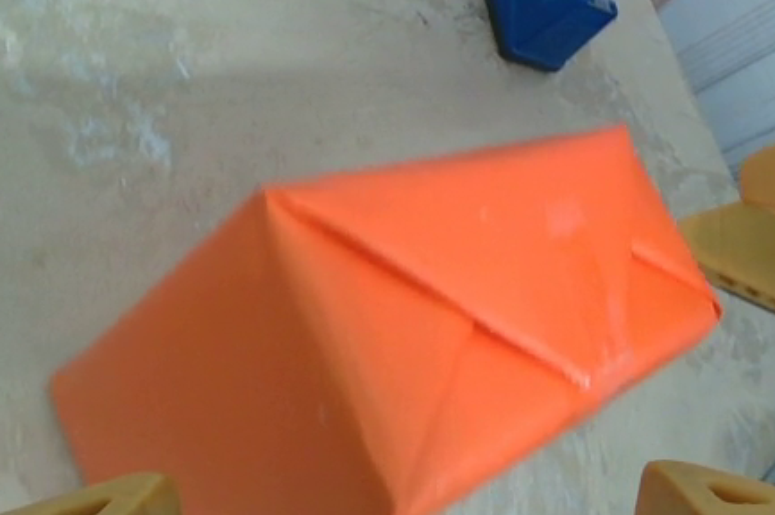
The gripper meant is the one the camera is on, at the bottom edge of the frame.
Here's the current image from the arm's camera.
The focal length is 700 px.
Q: 0.9 inches forward along the gripper axis — would that still leave it short of the orange paper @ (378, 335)?
A: Yes
